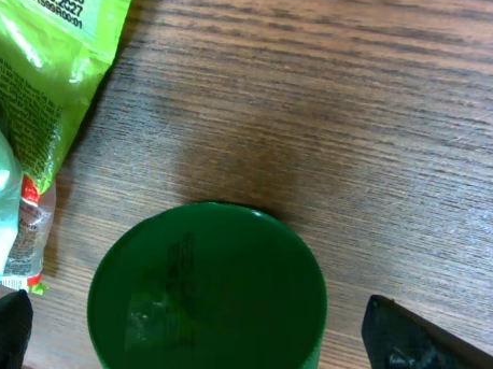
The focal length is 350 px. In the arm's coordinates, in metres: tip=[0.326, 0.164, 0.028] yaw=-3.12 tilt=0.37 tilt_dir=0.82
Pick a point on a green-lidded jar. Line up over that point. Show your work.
Green-lidded jar: pixel (208, 296)
Going straight down, the gripper lands at: (196, 311)
Offset right in the image ≈ 0.002 m
Offset up in the image ≈ 0.001 m
Image right, in the arm's axes = (cos(yaw), sin(yaw)) = (cos(-3.12), sin(-3.12)) = (-1.000, -0.022)
Image up, in the arm's axes = (-sin(yaw), cos(yaw)) = (0.022, -1.000)
Move = offset right * image right + offset up * image up = 0.002 * (-1.000, -0.022) + 0.001 * (0.022, -1.000) = (-0.002, -0.001) m
Target = tip + move = (0.326, 0.164) + (-0.002, -0.001) = (0.324, 0.163) m
Distance to move = sqrt((-0.002)^2 + (-0.001)^2) = 0.002 m
Lined up to begin with (within 0.02 m)? 0.002 < 0.02, so yes
